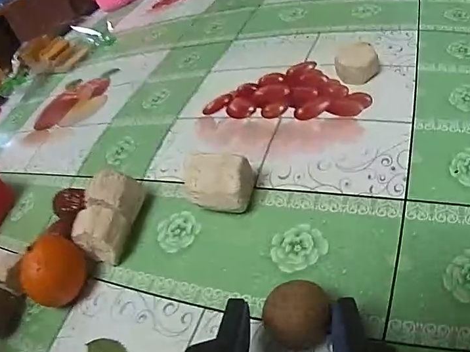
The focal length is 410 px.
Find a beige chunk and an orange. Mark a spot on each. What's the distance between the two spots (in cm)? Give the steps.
Beige chunk: pixel (217, 182), depth ≈ 16.3 cm
Orange: pixel (53, 271), depth ≈ 15.0 cm
Difference in the image plane ≈ 8.0 cm
Depth difference = 16.3 - 15.0 = 1.3 cm
Distance = √(difference in the image plane² + depth difference²) = √(8.0² + 1.3²) = 8.1 cm
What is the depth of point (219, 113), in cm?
22.4
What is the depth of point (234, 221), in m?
0.174
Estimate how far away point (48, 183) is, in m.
0.233
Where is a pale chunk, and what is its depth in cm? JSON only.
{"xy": [100, 229], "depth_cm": 16.3}
